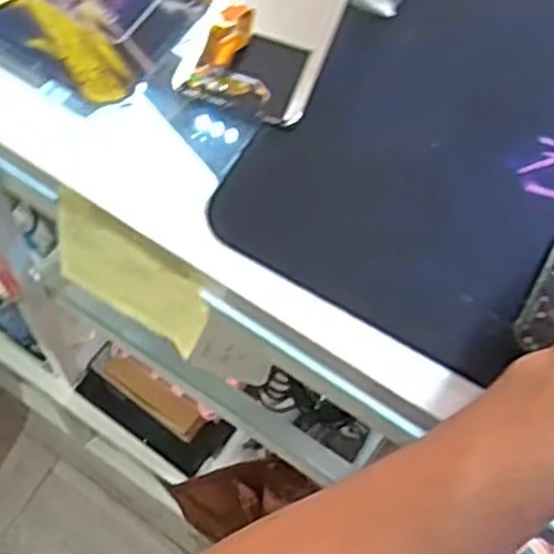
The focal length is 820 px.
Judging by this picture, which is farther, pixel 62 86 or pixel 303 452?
pixel 303 452

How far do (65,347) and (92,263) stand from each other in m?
0.559

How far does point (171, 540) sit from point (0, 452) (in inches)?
12.82

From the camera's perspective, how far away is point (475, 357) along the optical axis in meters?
0.396

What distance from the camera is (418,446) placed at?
1.009 ft

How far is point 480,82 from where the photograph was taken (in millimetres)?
457

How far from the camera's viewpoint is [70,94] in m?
0.435

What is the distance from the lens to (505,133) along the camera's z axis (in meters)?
0.446

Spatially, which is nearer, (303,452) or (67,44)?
(67,44)

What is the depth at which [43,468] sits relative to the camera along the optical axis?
1.388 m

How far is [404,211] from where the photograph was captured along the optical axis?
43.3 cm

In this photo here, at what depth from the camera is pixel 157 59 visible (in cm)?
44.5

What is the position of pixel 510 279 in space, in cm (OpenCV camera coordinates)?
(11.6, 0.1, 41.6)

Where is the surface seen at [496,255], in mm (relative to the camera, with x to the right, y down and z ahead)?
(110, -12, 422)

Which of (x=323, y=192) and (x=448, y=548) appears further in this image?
(x=323, y=192)

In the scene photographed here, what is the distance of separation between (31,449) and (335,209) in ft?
3.673

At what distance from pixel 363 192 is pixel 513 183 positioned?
7.9cm

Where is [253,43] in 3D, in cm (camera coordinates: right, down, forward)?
(-1.3, -13.4, 46.0)

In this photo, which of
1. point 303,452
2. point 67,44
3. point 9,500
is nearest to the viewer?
point 67,44

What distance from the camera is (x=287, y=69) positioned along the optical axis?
453 mm

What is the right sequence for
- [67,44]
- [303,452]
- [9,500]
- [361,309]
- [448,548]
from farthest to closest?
[9,500]
[303,452]
[67,44]
[361,309]
[448,548]

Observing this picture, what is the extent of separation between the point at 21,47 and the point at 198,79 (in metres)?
0.102

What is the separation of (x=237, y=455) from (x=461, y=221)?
2.432 ft
